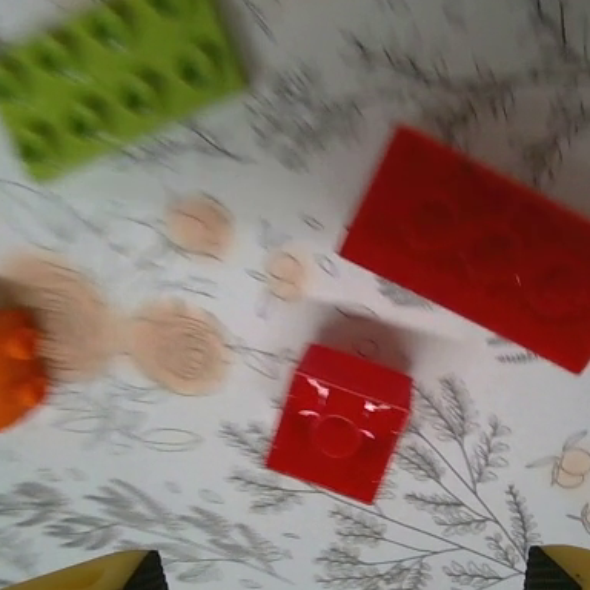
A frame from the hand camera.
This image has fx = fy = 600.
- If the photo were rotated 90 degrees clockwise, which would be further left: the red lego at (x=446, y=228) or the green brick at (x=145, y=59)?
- The red lego.
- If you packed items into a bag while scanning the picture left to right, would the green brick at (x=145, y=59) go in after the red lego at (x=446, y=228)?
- No.
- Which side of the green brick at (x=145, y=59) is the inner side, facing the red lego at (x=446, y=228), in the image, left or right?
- Right.
